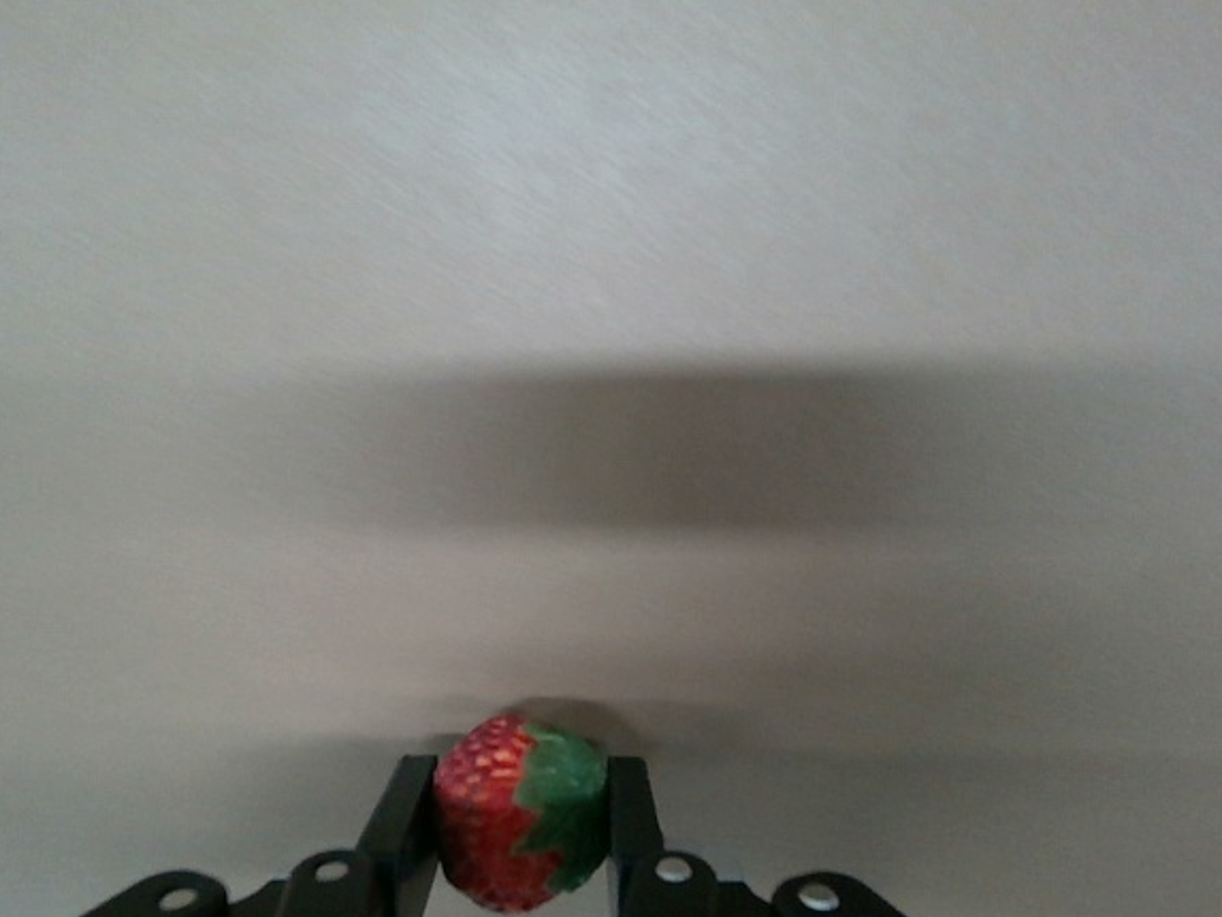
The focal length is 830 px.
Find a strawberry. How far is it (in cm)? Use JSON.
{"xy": [517, 815], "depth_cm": 13.4}
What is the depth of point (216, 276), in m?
0.146
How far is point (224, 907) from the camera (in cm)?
11.0
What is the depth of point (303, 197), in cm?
14.1
